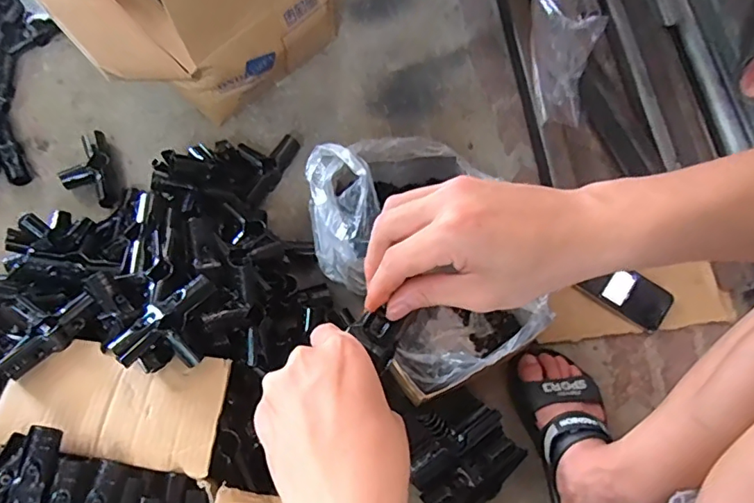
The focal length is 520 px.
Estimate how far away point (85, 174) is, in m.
0.835
